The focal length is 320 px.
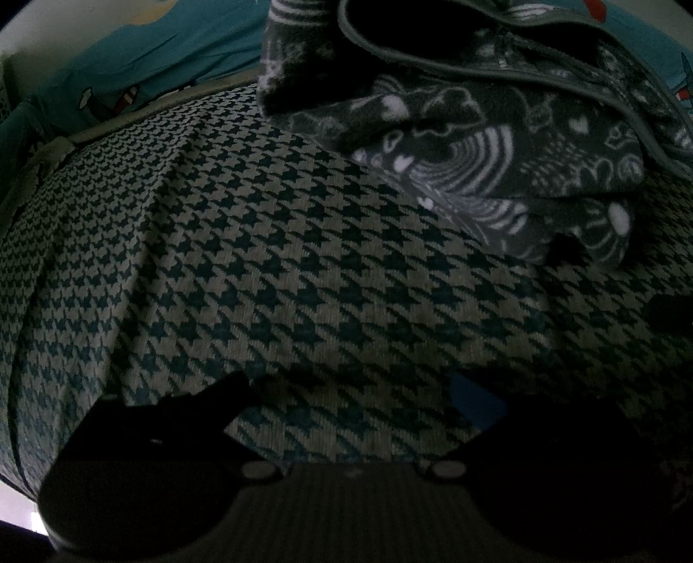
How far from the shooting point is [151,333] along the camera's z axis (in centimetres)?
17.5

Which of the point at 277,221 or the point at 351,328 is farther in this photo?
the point at 277,221

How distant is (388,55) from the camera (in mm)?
122

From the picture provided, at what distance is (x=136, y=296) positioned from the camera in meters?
0.187

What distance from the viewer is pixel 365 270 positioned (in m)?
0.183

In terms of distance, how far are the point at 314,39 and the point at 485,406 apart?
0.614ft

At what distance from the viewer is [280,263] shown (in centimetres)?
19.2

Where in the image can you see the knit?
[462, 151]

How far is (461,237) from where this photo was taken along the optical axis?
18.9 centimetres

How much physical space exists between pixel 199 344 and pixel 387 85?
18.1 centimetres

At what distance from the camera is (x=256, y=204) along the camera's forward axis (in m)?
0.224

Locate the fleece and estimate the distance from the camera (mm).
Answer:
(497, 143), 138 mm

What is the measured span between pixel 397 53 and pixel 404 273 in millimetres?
119

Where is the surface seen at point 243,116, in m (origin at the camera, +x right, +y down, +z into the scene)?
(-0.121, -0.197, 0.300)

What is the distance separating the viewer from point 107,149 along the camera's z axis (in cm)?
32.9

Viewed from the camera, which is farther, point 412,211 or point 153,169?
point 153,169

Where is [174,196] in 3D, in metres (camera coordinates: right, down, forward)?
(-0.157, -0.087, 0.242)

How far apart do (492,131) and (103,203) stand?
1.203 feet

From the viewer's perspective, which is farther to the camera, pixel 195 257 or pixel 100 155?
pixel 100 155
